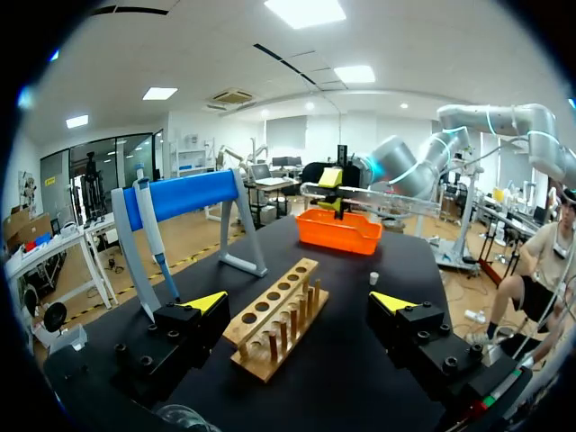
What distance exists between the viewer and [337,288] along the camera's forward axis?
1.424 feet

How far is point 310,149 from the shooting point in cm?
552.1

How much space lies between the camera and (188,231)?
2771 mm

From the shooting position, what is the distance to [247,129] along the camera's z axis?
217.15 inches

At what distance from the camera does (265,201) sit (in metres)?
3.177

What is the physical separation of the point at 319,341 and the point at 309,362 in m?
0.048

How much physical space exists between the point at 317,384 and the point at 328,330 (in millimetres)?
116

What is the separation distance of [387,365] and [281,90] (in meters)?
4.385

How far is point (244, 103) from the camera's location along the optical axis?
13.153ft

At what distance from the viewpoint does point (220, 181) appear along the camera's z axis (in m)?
0.387

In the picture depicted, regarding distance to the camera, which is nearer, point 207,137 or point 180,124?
point 180,124

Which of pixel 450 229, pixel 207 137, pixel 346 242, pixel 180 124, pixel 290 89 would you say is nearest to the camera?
pixel 346 242

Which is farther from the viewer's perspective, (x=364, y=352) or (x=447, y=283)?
(x=447, y=283)

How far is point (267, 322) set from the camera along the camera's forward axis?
0.313 m

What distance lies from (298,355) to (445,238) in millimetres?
3413

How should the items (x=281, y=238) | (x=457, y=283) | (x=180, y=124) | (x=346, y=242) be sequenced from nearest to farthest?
(x=346, y=242), (x=281, y=238), (x=457, y=283), (x=180, y=124)

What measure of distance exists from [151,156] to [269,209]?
445.0 centimetres

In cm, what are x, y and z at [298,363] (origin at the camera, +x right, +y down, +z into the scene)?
(0.1, 21.7, 24.5)

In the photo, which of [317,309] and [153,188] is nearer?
[153,188]

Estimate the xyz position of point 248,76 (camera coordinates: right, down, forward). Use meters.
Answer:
(-0.835, -2.559, 2.451)

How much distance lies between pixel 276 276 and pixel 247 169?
8.618 ft

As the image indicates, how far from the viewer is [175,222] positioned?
3186 mm

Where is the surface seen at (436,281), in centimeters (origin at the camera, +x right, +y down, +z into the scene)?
(39.7, 15.9, 42.3)
